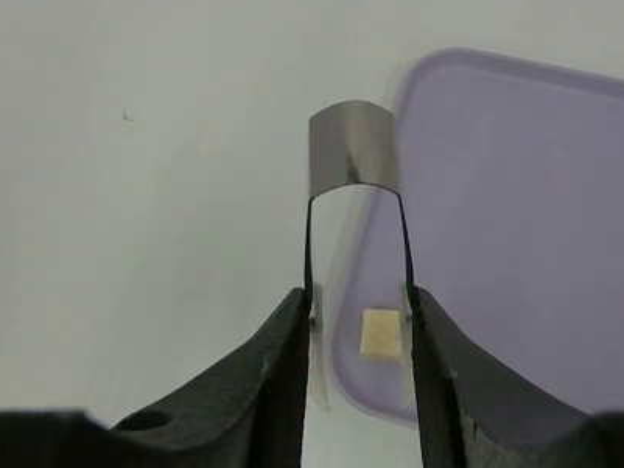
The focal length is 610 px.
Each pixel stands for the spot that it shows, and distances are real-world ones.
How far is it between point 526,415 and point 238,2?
0.389m

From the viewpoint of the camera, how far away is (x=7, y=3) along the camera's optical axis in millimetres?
438

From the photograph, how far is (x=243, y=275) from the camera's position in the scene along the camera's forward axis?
0.344 m

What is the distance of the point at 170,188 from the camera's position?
370 mm

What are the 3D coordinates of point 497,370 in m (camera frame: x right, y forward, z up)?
(0.030, 0.096, -0.022)

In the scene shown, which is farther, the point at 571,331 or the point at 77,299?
the point at 77,299

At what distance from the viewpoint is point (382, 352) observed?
304mm

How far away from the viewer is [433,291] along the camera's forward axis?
0.324 metres

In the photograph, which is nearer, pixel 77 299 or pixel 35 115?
pixel 77 299

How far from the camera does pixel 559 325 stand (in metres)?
0.309

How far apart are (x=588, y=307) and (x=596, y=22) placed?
189 millimetres

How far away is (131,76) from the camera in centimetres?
40.2

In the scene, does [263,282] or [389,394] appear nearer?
[389,394]

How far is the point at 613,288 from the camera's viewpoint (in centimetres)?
31.1

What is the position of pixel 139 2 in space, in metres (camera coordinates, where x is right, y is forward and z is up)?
(-0.117, 0.423, 0.159)

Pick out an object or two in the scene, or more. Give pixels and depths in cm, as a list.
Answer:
- purple mat (620, 251): 31.7 cm
- single pale tan chocolate cube (378, 331): 30.7 cm

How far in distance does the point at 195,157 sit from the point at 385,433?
0.636ft

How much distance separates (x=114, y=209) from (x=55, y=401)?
111 mm
